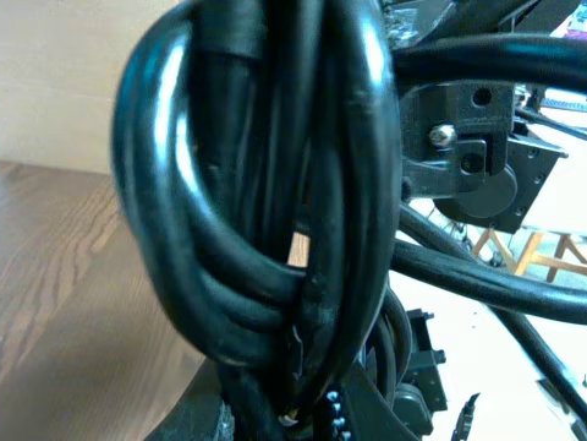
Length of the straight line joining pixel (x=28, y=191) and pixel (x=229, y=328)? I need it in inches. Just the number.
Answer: 34.7
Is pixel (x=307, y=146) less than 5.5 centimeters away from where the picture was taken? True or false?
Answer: False.
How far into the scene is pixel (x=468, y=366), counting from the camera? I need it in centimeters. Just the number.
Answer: 33.0
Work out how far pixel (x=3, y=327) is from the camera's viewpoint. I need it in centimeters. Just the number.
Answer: 49.8
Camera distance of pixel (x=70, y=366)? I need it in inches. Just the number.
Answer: 18.4
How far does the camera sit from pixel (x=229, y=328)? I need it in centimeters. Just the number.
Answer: 6.9
